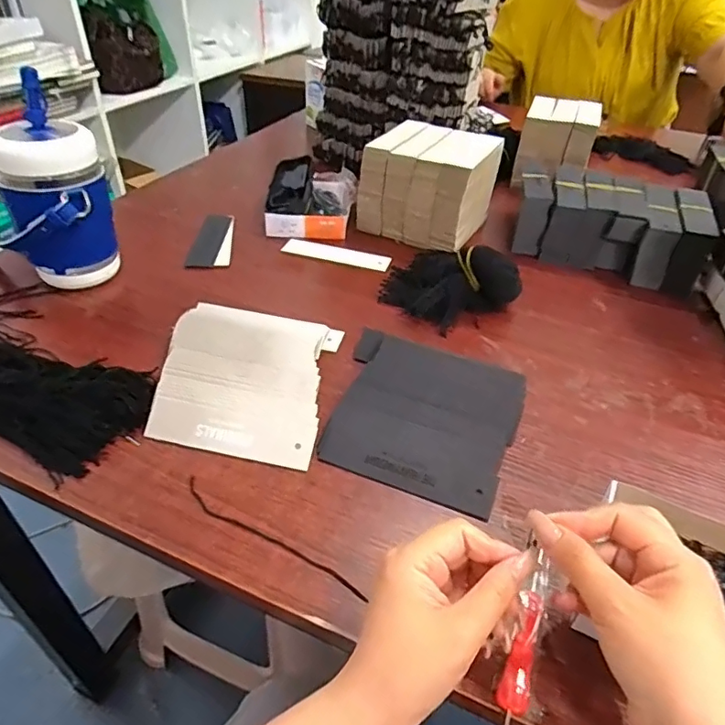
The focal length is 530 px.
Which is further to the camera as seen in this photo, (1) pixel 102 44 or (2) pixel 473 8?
(1) pixel 102 44

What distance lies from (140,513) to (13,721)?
851mm

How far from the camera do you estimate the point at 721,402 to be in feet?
1.51

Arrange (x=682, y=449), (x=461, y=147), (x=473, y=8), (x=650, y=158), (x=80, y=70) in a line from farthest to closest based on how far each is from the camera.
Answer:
(x=80, y=70), (x=650, y=158), (x=473, y=8), (x=461, y=147), (x=682, y=449)

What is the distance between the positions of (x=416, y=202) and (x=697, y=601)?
509 millimetres

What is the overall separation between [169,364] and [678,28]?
1330 mm

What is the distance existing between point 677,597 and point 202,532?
259mm

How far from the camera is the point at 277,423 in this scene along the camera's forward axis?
39.2 cm

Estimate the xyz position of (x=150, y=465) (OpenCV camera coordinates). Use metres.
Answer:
(-0.148, 0.072, 0.374)

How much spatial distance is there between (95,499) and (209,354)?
0.14 meters

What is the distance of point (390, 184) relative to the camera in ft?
2.09

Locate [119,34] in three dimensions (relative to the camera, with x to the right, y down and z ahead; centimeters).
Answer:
(-74.5, -100.6, 164.0)

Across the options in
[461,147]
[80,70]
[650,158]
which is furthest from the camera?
[80,70]

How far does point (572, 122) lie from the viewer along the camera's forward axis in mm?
764

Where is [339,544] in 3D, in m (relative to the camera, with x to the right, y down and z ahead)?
(-0.015, 0.117, 0.346)

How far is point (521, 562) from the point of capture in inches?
10.45

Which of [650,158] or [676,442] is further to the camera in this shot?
[650,158]

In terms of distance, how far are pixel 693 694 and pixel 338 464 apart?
0.24 meters

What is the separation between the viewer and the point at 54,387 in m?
0.40

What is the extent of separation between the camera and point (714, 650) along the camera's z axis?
0.686 ft

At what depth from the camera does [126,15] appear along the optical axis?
5.682 ft

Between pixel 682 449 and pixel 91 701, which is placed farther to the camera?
pixel 91 701

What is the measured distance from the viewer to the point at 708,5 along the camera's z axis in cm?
110.7
